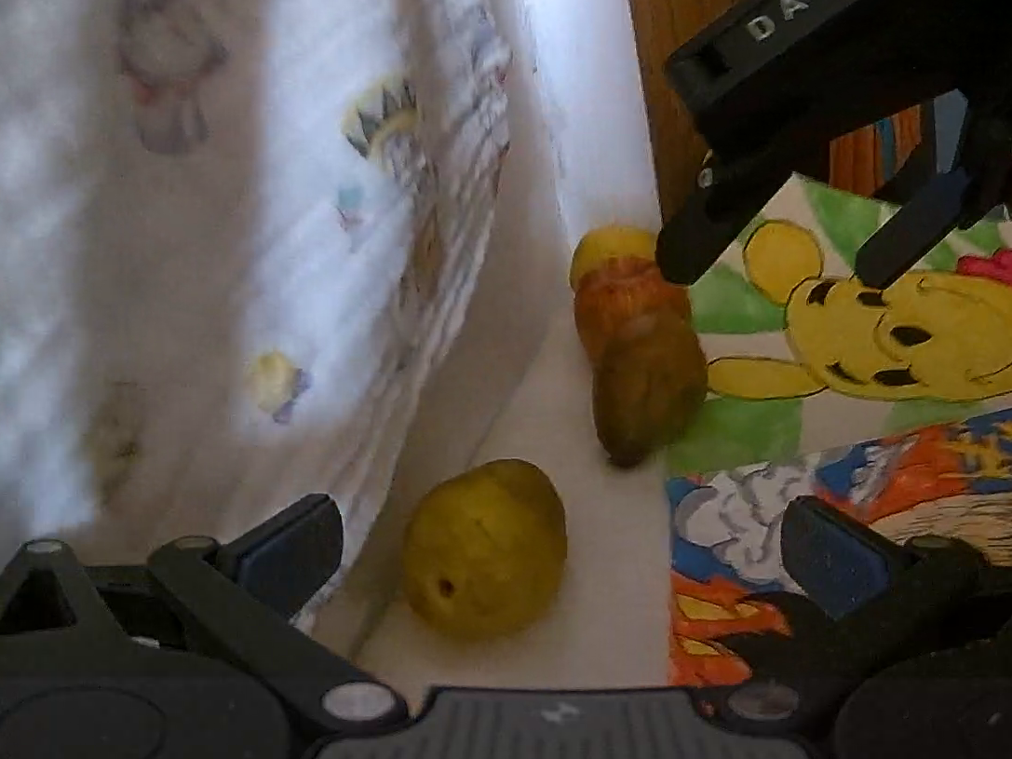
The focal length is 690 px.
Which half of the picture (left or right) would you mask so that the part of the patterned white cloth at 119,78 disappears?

Left.

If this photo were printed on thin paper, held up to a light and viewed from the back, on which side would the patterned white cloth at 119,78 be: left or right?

Right.

